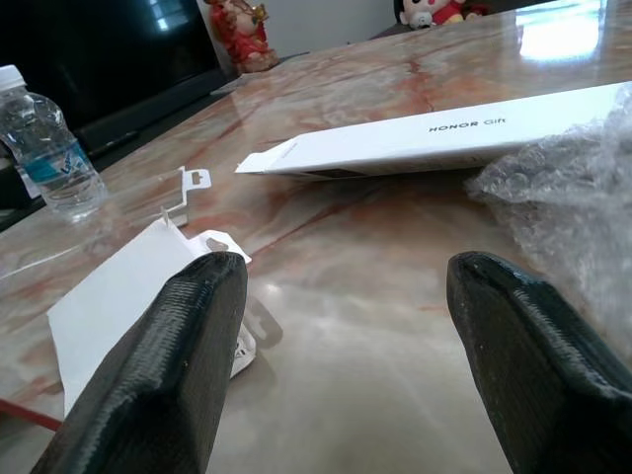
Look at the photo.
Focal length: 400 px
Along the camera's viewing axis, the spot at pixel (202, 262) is 8.8 centimeters out.
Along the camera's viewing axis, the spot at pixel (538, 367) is 6.1 centimeters out.
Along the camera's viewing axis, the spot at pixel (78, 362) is 18.4 centimeters out.
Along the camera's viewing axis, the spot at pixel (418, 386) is 14.0 centimeters out.
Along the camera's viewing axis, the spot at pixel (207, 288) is 7.3 centimeters out.
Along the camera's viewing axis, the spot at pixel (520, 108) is 21.5 centimeters out.
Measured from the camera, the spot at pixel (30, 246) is 35.7 centimeters away.
